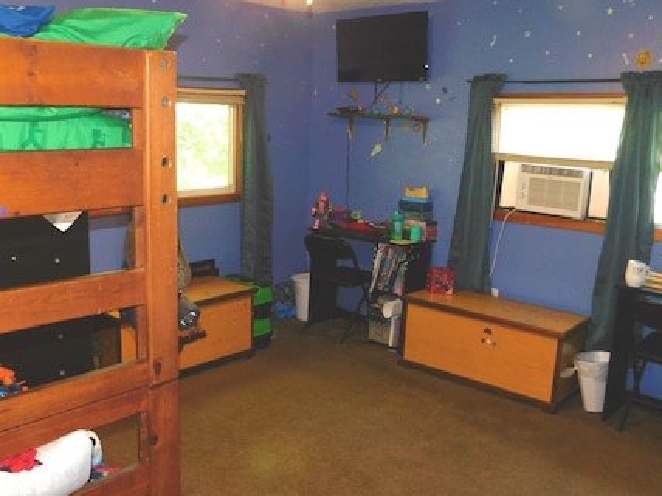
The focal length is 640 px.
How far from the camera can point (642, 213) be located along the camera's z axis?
3.84 metres

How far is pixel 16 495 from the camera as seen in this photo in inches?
61.4

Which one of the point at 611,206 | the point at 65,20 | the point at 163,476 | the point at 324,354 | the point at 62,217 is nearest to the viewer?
the point at 65,20

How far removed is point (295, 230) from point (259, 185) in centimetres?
78

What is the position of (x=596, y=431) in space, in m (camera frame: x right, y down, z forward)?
(1.49, 1.03, 3.76)

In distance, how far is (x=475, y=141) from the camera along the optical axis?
14.6ft

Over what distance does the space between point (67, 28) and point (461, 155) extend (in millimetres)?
3553

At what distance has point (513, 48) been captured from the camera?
4.31 meters

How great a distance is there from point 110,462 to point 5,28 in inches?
90.7

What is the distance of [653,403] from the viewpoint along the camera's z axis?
3.99m

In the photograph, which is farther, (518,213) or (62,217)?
(518,213)

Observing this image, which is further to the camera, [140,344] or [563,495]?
[563,495]

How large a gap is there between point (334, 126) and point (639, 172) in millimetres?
2398

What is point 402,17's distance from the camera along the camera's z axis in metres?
4.59

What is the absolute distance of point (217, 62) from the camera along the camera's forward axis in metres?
4.55

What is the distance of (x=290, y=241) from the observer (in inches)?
216

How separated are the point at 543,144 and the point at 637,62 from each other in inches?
29.8

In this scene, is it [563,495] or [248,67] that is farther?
[248,67]

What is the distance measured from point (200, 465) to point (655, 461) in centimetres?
234

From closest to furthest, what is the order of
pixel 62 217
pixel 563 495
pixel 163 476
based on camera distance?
pixel 163 476 → pixel 62 217 → pixel 563 495

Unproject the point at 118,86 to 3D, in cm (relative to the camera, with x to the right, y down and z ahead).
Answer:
(-52, -40, 152)

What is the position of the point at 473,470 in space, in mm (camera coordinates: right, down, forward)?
(707, 1110, 3293)

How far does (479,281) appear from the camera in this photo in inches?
181
